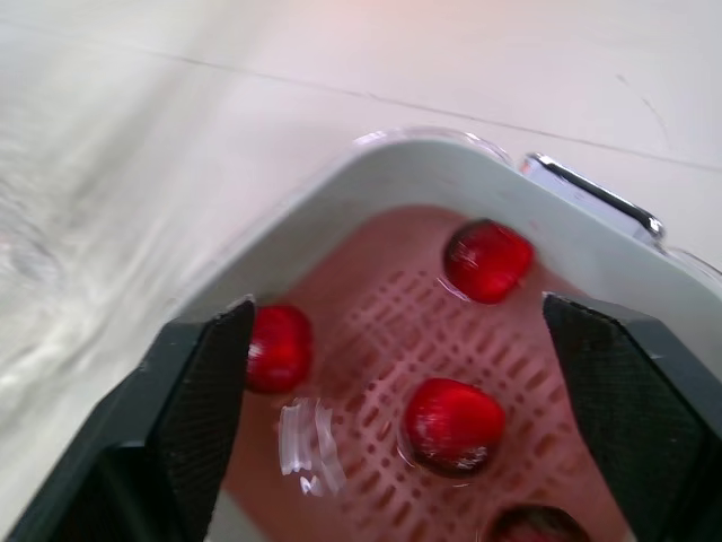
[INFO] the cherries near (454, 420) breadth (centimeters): 2.9
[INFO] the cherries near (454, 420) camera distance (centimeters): 13.4
